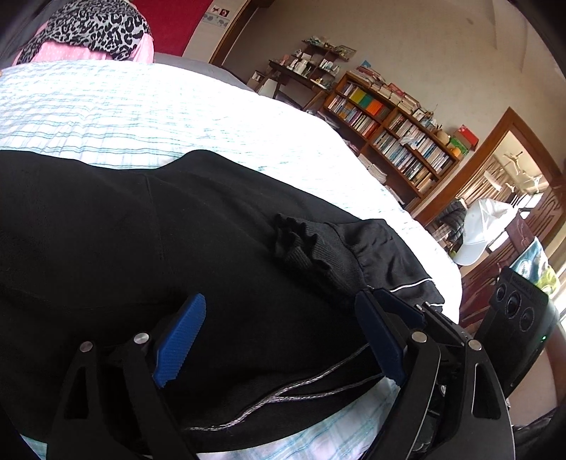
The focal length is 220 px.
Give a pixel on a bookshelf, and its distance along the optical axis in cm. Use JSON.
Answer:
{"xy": [393, 130], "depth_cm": 181.4}

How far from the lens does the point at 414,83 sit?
1565mm

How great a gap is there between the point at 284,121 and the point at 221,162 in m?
0.434

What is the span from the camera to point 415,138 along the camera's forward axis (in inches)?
65.34

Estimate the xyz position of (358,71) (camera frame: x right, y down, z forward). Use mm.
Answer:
(898, -1859, 1883)

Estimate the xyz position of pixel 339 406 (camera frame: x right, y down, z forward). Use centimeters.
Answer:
(3.9, 11.3, 10.4)

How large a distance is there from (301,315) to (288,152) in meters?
0.361

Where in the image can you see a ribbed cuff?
(300, 243)

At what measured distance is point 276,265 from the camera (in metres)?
0.175

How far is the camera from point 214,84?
1.575 ft

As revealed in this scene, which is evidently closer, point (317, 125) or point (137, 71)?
point (137, 71)

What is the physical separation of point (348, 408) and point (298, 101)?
3343 mm

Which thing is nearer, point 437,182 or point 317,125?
point 317,125

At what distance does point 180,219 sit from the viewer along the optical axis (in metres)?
0.153

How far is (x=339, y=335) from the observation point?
0.150 metres

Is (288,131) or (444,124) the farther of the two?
(444,124)

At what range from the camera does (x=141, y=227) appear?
0.129 meters

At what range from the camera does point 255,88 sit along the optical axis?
2906mm

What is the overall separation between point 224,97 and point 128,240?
1.620ft
